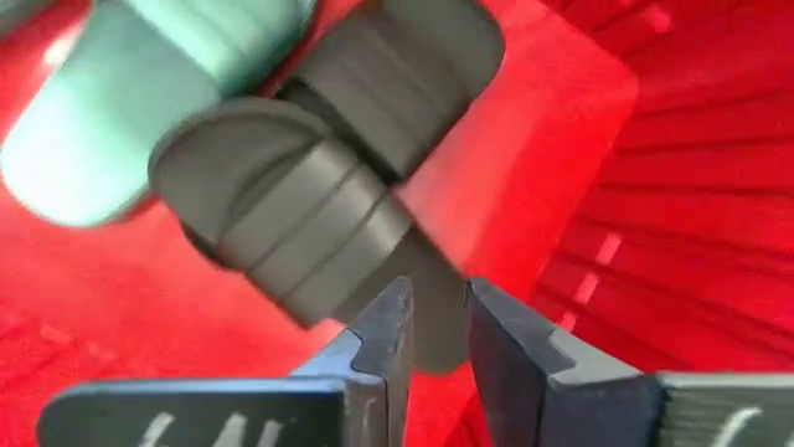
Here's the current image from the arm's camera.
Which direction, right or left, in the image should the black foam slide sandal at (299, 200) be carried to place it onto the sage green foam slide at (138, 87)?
left
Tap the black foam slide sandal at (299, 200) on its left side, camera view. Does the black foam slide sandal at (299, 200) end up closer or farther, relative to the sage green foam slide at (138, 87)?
farther
